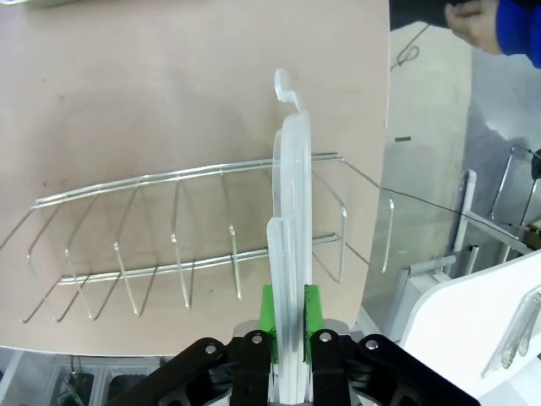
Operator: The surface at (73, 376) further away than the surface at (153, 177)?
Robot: yes
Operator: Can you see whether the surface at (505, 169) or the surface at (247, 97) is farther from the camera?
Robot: the surface at (505, 169)
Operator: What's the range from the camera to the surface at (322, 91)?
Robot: 10 inches
